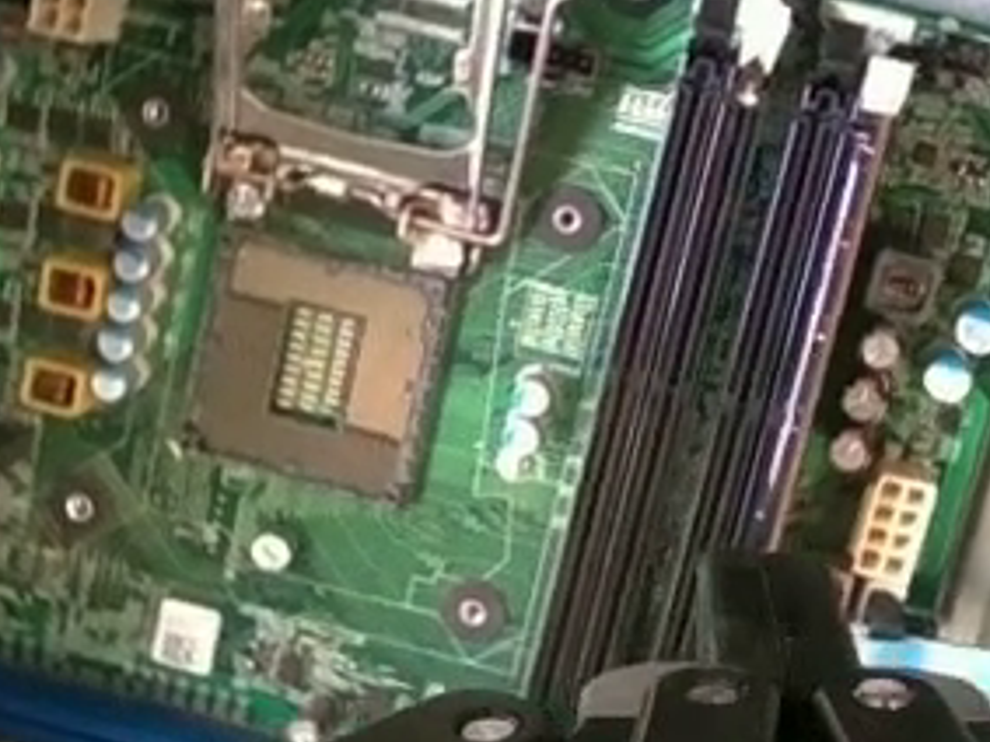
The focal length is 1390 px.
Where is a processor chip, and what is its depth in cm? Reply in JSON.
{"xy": [323, 351], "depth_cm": 24.6}
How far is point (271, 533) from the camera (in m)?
0.251
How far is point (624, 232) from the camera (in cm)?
24.1
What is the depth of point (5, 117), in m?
0.242
